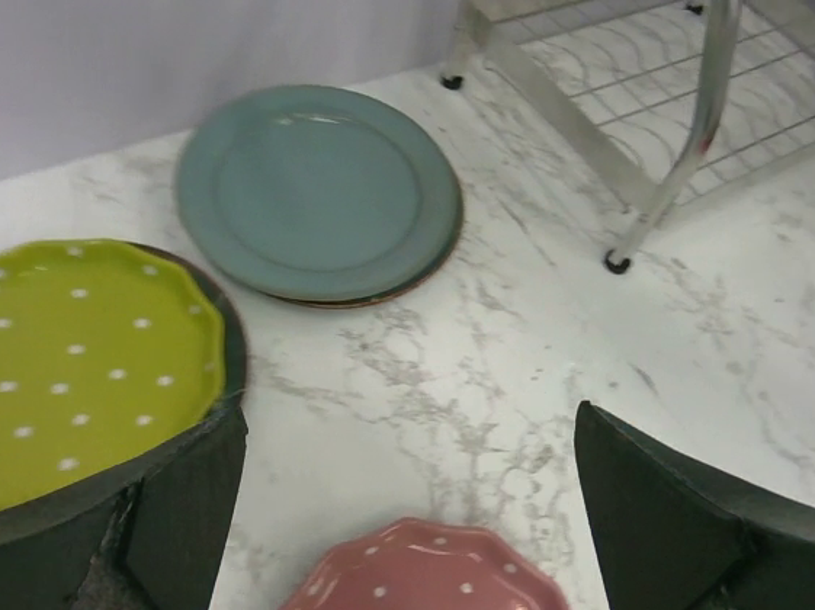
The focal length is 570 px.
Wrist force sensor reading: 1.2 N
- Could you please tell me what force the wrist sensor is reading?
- It reads 1.2 N.
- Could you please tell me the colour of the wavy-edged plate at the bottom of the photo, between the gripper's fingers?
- That plate is pink with white dots.
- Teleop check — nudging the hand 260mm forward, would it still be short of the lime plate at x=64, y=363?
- No
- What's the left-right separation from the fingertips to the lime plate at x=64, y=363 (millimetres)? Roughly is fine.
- 223mm left
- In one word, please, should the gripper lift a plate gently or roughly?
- Gently
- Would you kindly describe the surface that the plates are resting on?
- The plates are resting on a white surface with a grey, marble-like pattern.
